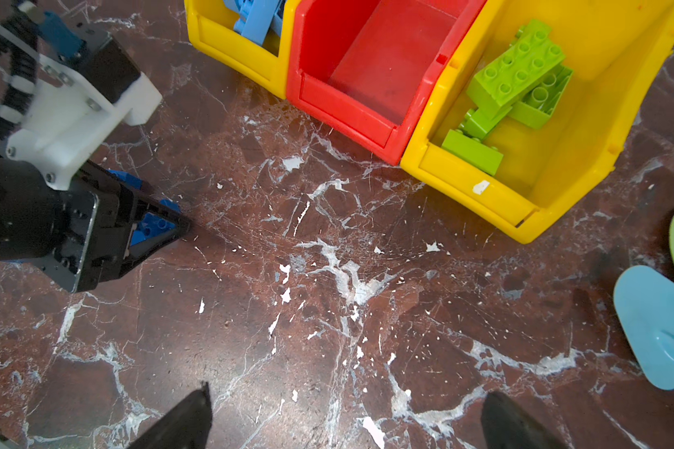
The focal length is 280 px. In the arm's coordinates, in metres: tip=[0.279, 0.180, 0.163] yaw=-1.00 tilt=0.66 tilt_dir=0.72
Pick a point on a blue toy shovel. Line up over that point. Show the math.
Blue toy shovel: pixel (660, 322)
Where the gripper would land: (359, 340)
Offset right in the picture ≈ 0.238 m
Offset up in the picture ≈ 0.016 m
Picture right, in the arm's axes = (cos(yaw), sin(yaw)) = (cos(-1.00), sin(-1.00)) = (0.540, -0.841)
Picture up, in the arm's axes = (-sin(yaw), cos(yaw)) = (0.841, 0.540)
Move = offset right · picture right + offset up · picture up = 0.238 · (0.540, -0.841) + 0.016 · (0.841, 0.540) = (0.142, -0.192) m
New position = tip + move = (0.279, 0.180) + (0.142, -0.192) = (0.421, -0.012) m
Length of the move = √(0.142² + (-0.192)²) = 0.239 m
Lined up to begin with (within 0.02 m)? 0.239 ≥ 0.02, so no
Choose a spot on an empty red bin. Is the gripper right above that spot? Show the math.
Empty red bin: pixel (385, 63)
Where the gripper would land: (359, 340)
Offset right in the picture ≈ 0.030 m
Offset up in the picture ≈ 0.254 m
Picture right, in the arm's axes = (cos(yaw), sin(yaw)) = (cos(-1.00), sin(-1.00)) = (0.540, -0.841)
Picture up, in the arm's axes = (-sin(yaw), cos(yaw)) = (0.841, 0.540)
Move = offset right · picture right + offset up · picture up = 0.030 · (0.540, -0.841) + 0.254 · (0.841, 0.540) = (0.230, 0.112) m
New position = tip + move = (0.279, 0.180) + (0.230, 0.112) = (0.509, 0.292) m
Length of the move = √(0.230² + 0.112²) = 0.256 m
Lined up (within 0.02 m)? 0.256 ≥ 0.02, so no
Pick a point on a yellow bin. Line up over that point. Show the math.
Yellow bin: pixel (575, 169)
Where the gripper would land: (359, 340)
Offset right in the picture ≈ 0.156 m
Offset up in the picture ≈ 0.116 m
Picture right, in the arm's axes = (cos(yaw), sin(yaw)) = (cos(-1.00), sin(-1.00)) = (0.540, -0.841)
Picture up, in the arm's axes = (-sin(yaw), cos(yaw)) = (0.841, 0.540)
Move = offset right · picture right + offset up · picture up = 0.156 · (0.540, -0.841) + 0.116 · (0.841, 0.540) = (0.182, -0.069) m
New position = tip + move = (0.279, 0.180) + (0.182, -0.069) = (0.461, 0.111) m
Length of the move = √(0.182² + (-0.069)²) = 0.195 m
Lined up to begin with (within 0.02 m)? 0.195 ≥ 0.02, so no
